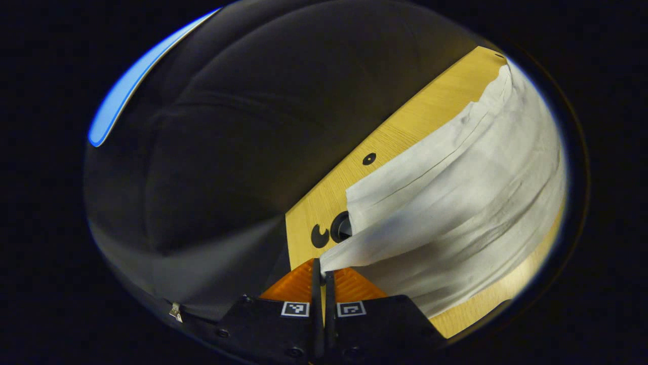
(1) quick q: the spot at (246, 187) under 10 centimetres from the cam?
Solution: No.
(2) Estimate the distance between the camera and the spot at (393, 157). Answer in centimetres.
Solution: 23.2 centimetres.
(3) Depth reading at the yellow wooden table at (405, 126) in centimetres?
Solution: 24.1 centimetres.
